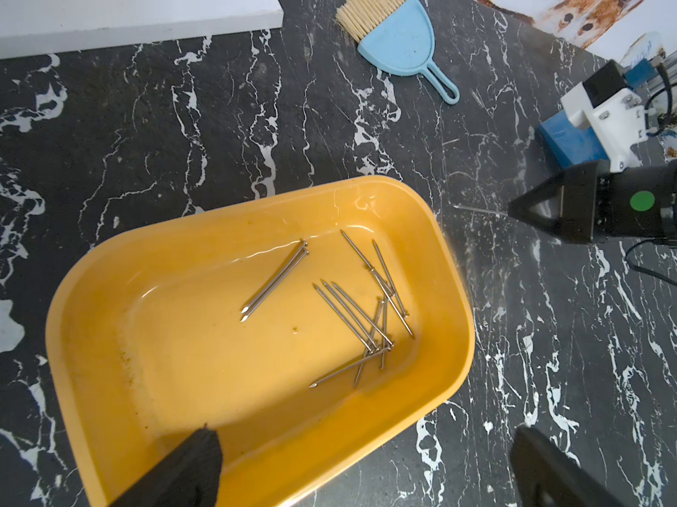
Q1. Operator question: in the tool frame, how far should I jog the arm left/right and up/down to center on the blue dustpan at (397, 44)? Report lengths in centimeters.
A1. It's 3.5 cm right and 14.3 cm up in the gripper's frame.

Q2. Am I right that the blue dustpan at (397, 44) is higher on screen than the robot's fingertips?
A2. Yes.

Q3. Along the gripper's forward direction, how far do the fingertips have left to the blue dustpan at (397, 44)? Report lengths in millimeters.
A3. I'd say 359 mm.

